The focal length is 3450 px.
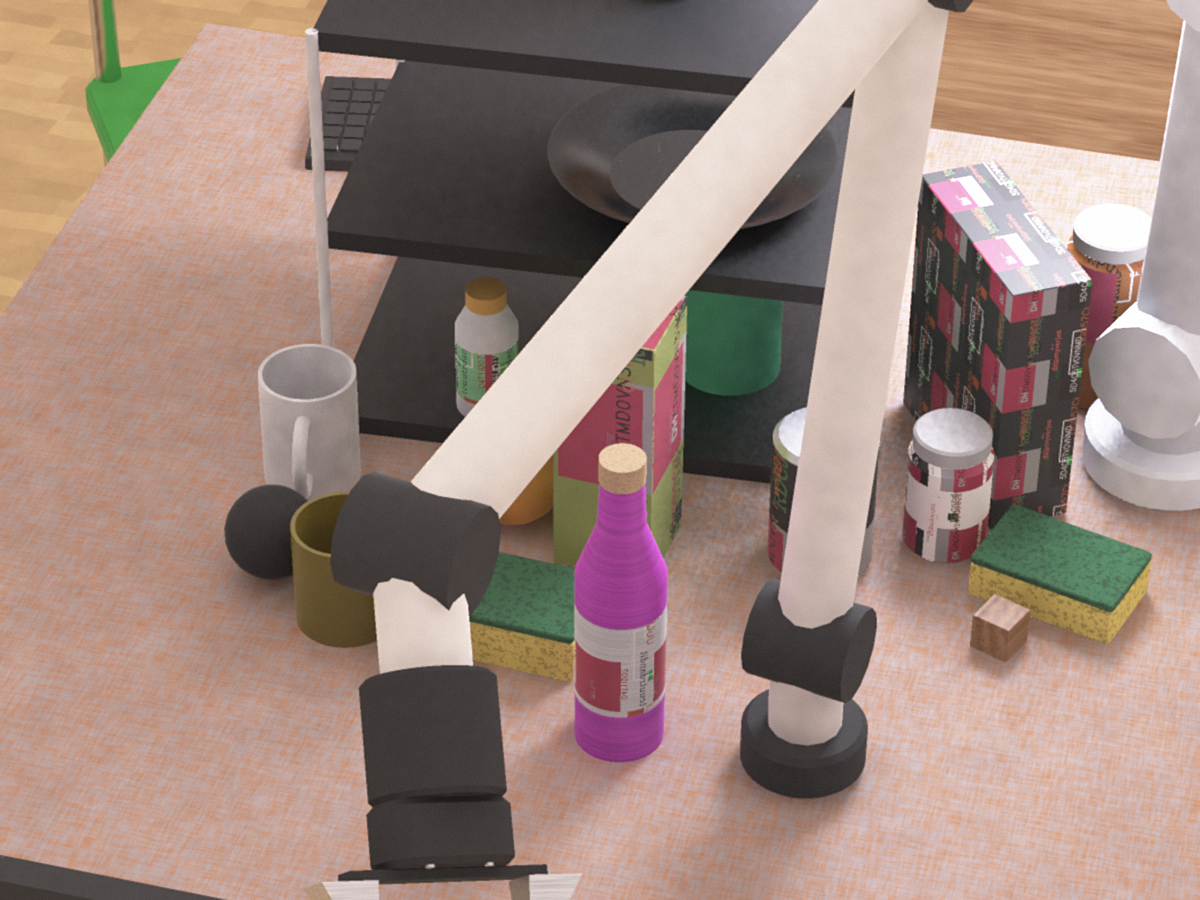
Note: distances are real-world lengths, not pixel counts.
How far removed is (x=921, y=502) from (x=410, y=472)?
1.249 ft

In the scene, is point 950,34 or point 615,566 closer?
point 615,566

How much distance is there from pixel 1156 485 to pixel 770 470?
278 mm

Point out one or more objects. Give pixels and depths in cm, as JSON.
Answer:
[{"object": "jar", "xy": [948, 485], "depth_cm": 239.8}]

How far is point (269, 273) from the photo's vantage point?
2.730 metres

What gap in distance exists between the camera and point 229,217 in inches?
109.95

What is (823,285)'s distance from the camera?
2409 millimetres

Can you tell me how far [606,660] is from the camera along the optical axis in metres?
2.229

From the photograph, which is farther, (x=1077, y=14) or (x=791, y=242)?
(x=1077, y=14)

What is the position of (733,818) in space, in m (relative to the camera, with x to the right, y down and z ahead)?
(0.087, 0.239, 2.240)

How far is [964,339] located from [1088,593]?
0.211 m

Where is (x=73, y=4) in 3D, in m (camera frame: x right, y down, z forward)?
(-0.723, -0.612, 4.741)

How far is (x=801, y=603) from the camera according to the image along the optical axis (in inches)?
86.11

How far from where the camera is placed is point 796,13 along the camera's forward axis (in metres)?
2.383

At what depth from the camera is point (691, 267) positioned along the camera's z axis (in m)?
1.906

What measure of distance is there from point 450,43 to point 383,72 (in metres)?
0.631

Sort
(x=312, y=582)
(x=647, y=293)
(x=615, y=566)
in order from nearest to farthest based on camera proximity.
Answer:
(x=647, y=293) < (x=615, y=566) < (x=312, y=582)

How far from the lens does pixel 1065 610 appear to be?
2.380 m
